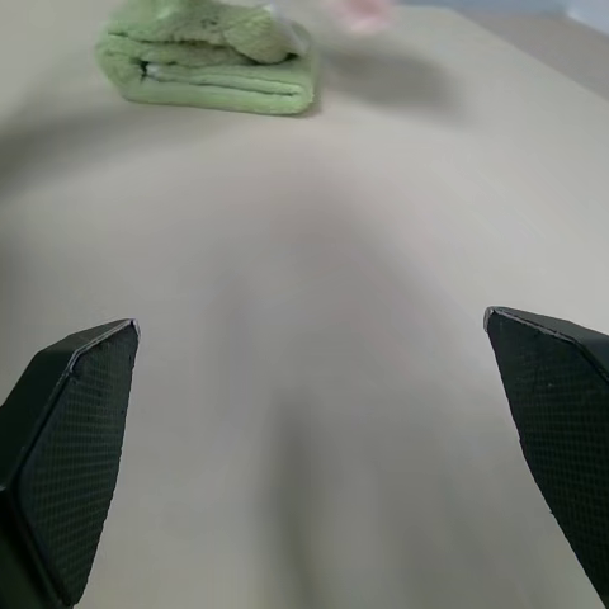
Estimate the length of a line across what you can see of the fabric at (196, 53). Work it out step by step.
Actual span ~ 16.2 cm
Edges: (98, 44), (314, 64)
Span in pixels = sqrt((314 - 98)**2 + (64 - 44)**2) = 217 px
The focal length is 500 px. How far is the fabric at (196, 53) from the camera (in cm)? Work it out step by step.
Depth = focal length * actual span / span in pixels = 500 * 16.2 / 217 = 37.3 cm
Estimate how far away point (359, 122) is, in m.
0.374
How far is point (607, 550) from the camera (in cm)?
6.7
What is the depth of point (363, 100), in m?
0.404
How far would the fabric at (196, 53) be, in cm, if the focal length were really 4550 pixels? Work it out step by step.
Depth = focal length * actual span / span in pixels = 4550 * 16.2 / 217 = 339.7 cm
